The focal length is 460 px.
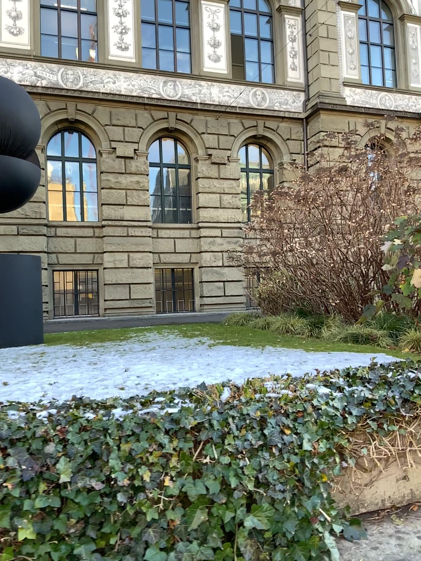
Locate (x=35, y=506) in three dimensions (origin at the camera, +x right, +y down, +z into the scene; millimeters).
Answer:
(-590, 785, 1573)

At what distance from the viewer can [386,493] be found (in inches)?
88.4

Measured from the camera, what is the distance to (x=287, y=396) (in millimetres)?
2189

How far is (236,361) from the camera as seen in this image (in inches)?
163

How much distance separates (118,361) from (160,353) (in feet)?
2.14

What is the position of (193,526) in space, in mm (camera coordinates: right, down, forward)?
(-62, 932, 1722)

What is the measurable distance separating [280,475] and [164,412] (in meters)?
0.54

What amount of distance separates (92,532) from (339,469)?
3.62 ft

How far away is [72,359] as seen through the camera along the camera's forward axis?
458cm

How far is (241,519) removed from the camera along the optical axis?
1716mm

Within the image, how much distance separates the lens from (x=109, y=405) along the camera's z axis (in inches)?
79.5

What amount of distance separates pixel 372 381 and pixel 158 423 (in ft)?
3.89

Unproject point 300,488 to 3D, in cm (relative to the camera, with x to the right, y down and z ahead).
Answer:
(36, 85, 184)

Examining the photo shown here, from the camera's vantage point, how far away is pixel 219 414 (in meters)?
2.00

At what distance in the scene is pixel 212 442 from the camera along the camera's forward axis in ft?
6.08

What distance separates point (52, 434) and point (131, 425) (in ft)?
1.00

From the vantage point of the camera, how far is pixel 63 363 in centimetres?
428
